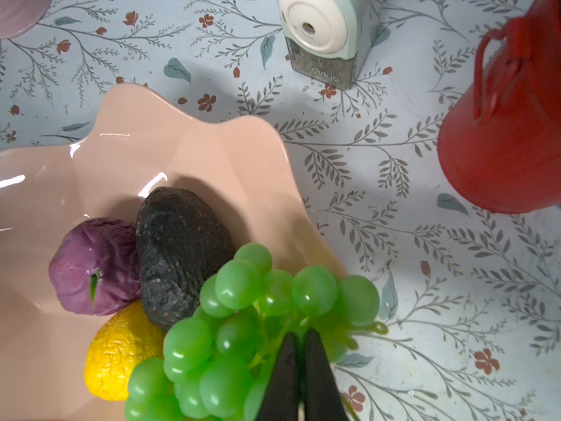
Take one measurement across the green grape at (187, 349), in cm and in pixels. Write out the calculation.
Actual span ≈ 1.7 cm
Edges: (173, 327), (198, 365)
Span in pixels = √((198 − 173)² + (365 − 327)²) = 45 px
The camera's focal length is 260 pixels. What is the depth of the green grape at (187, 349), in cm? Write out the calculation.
Depth = focal length × actual span ÷ span in pixels = 260 × 1.7 ÷ 45 = 9.8 cm
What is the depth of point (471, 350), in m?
0.173
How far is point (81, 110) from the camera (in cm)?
24.8
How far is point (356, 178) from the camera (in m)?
0.205
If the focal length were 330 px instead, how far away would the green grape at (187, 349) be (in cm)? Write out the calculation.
Depth = focal length × actual span ÷ span in pixels = 330 × 1.7 ÷ 45 = 12.5 cm
